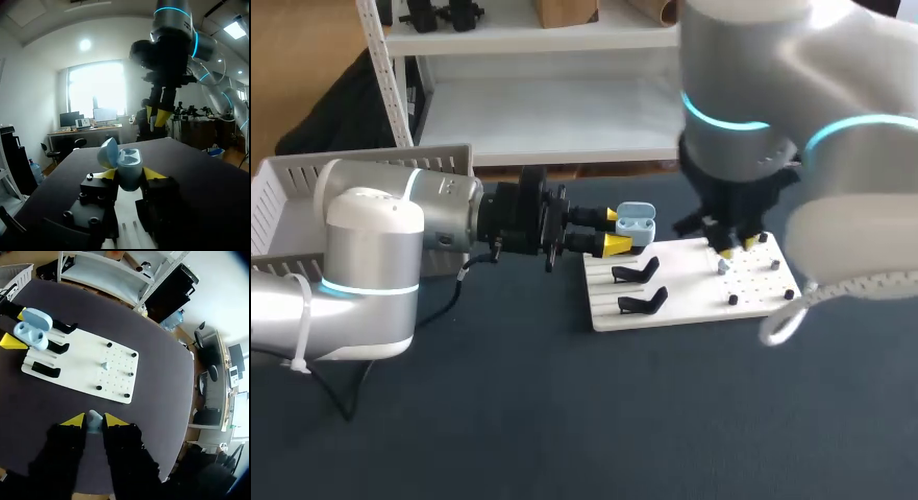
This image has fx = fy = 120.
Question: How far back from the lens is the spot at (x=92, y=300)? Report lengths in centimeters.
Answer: ~32.5 cm

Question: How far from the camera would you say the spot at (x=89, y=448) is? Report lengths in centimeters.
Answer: ~24.7 cm

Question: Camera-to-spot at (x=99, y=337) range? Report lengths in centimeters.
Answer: ~30.3 cm

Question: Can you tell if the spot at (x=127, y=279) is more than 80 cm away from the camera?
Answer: yes

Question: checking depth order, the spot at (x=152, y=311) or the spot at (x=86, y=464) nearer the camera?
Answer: the spot at (x=86, y=464)

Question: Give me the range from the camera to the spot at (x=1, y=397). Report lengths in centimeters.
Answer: ~15.5 cm

